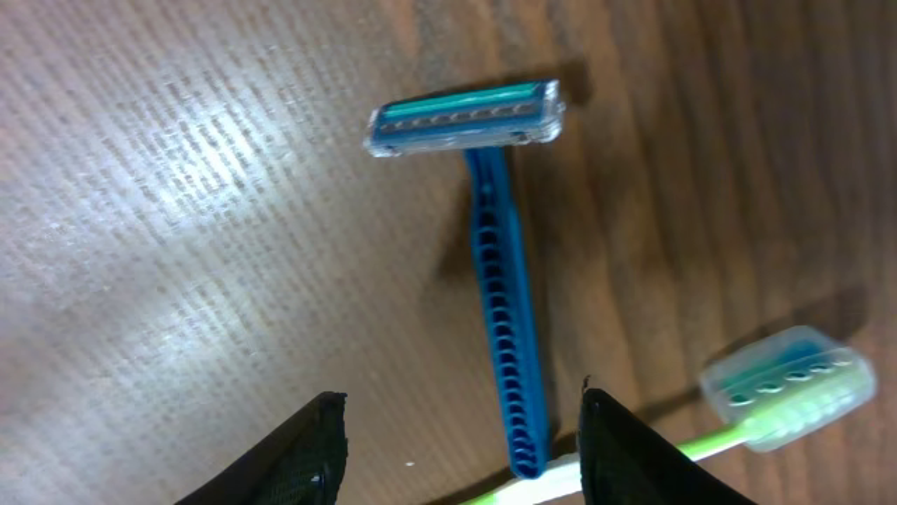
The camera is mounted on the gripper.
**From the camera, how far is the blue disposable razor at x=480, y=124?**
0.094 m.

